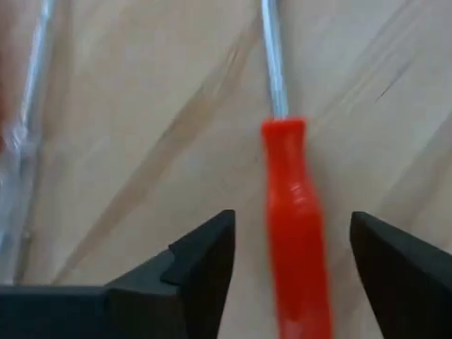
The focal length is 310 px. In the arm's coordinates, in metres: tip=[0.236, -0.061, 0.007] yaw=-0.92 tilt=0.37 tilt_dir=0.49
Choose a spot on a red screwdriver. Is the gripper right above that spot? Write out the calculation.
Red screwdriver: at (291, 226)
Where the gripper would land: (291, 225)
Error right in the picture ≈ 0.001 m
Error up in the picture ≈ -0.001 m
Picture right, in the arm's axes = (cos(yaw), sin(yaw)) = (cos(-0.92), sin(-0.92)) = (0.606, -0.796)
Picture up, in the arm's axes = (-sin(yaw), cos(yaw)) = (0.796, 0.606)
Move = error right · picture right + error up · picture up = 0.001 · (0.606, -0.796) + (-0.001) · (0.796, 0.606) = (0.000, -0.001) m
New position = tip + move = (0.236, -0.061) + (0.000, -0.001) = (0.236, -0.062) m
Distance to move = √(0.000² + (-0.001)²) = 0.001 m
Lined up (within 0.02 m)? 0.001 < 0.02, so yes
